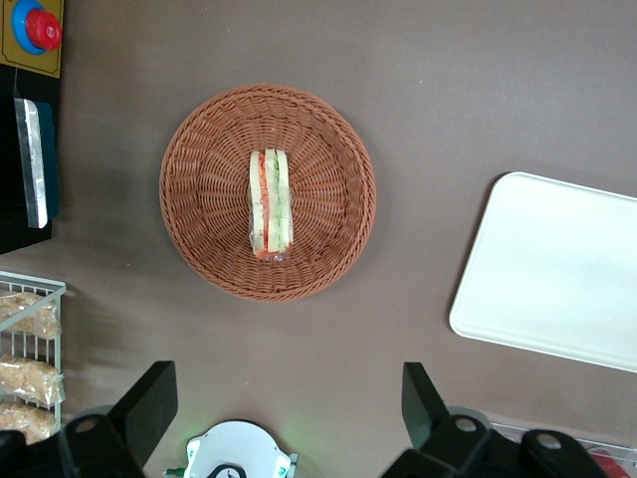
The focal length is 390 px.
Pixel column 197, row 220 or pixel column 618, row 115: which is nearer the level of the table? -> pixel column 618, row 115
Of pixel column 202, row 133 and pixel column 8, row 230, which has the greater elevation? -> pixel column 8, row 230
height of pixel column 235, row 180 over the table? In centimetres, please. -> about 1.5 centimeters
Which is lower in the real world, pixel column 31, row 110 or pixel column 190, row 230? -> pixel column 190, row 230
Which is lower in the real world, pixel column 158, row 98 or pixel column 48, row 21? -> pixel column 158, row 98
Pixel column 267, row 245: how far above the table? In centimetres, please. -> about 12.1 centimeters
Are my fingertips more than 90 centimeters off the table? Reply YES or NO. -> NO
